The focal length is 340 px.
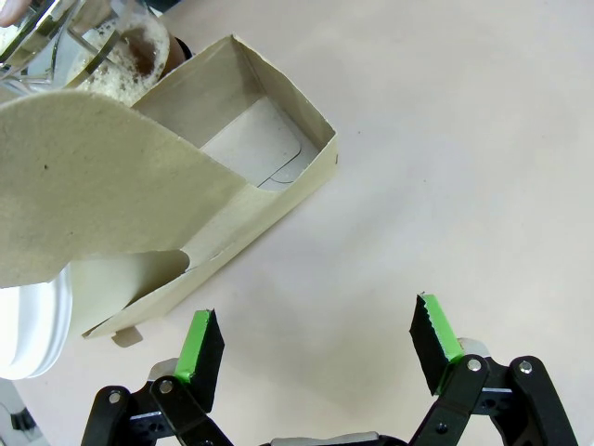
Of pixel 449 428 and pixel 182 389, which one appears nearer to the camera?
pixel 449 428

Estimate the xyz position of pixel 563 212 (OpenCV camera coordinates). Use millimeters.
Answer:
(219, -13, 214)

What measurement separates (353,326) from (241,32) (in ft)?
0.86

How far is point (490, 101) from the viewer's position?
0.750 ft

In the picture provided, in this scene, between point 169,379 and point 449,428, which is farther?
point 169,379

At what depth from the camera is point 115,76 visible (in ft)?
0.58

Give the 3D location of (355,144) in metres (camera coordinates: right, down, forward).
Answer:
(0.044, -0.062, 0.242)

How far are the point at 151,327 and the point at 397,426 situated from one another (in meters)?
0.21

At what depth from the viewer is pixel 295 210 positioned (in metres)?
0.25

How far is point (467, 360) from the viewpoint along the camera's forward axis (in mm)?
89

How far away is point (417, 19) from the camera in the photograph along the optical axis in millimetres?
241

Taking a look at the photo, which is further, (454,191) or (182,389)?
(454,191)

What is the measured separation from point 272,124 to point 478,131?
16.2 cm

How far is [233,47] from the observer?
0.18m

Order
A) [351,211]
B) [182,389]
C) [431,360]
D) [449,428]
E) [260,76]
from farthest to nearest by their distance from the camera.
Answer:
[351,211] → [260,76] → [431,360] → [182,389] → [449,428]

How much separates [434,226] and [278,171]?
122 millimetres

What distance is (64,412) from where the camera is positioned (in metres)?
0.27

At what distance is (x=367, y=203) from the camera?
0.783 ft

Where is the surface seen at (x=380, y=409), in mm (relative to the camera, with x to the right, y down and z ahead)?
(64, 138, 227)

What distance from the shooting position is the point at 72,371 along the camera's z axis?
26.8 centimetres

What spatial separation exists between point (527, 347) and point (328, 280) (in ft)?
0.57

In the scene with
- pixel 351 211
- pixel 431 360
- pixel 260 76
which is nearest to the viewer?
pixel 431 360

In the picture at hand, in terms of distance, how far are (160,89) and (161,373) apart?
0.15 m
